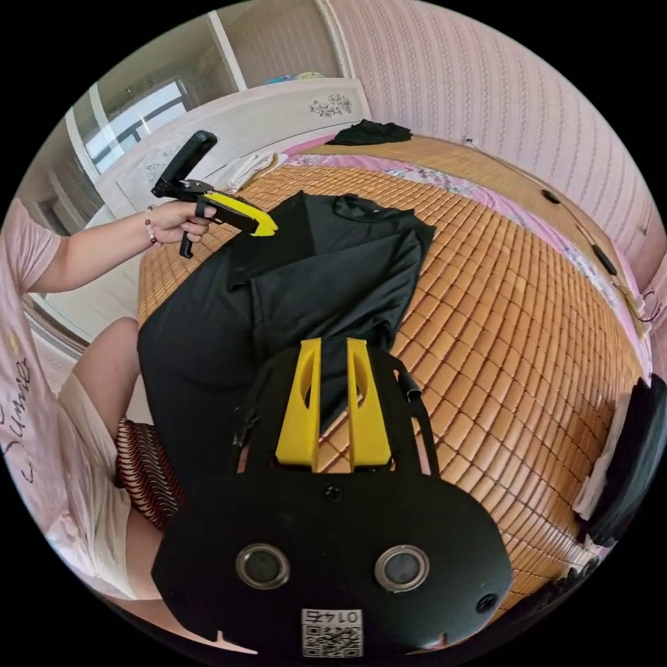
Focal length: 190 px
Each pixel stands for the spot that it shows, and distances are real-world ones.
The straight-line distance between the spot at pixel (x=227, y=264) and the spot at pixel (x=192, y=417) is 11.9 inches.
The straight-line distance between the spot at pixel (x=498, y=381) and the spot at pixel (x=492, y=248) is 10.8 inches.
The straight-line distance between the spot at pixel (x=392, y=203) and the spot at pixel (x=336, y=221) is 6.2 inches.
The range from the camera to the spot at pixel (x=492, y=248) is 11.3 inches.
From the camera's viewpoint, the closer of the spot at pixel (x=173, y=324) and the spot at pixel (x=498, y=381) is the spot at pixel (x=498, y=381).
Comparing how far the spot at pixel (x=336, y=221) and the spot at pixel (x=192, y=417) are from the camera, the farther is the spot at pixel (x=336, y=221).
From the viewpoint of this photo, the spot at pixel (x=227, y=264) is 14.0 inches away.
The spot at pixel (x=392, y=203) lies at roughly 15.5 inches from the camera.
